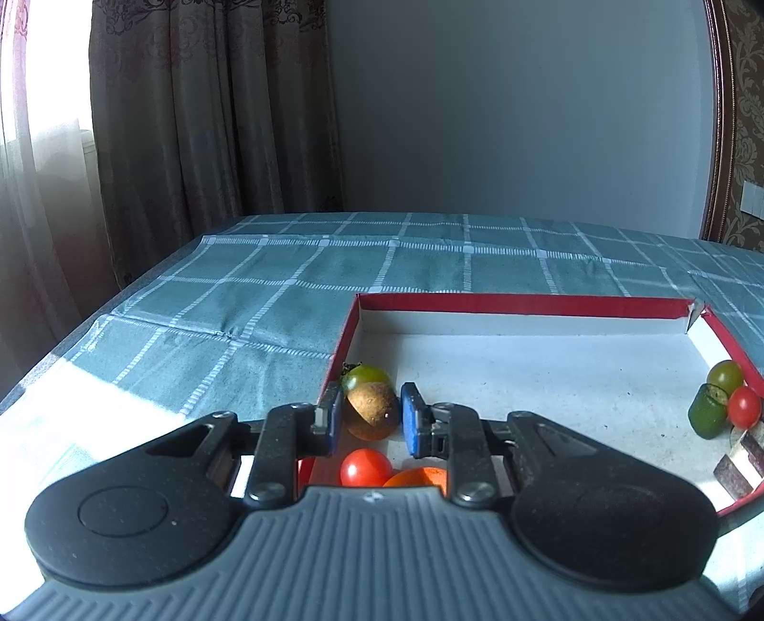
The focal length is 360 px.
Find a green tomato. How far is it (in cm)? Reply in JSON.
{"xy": [362, 374], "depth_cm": 19.0}
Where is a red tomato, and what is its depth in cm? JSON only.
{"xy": [364, 468], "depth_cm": 14.9}
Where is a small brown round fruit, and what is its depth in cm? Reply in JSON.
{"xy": [372, 408], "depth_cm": 17.9}
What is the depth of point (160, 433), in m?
0.191
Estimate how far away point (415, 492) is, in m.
0.061
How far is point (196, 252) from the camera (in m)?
0.468
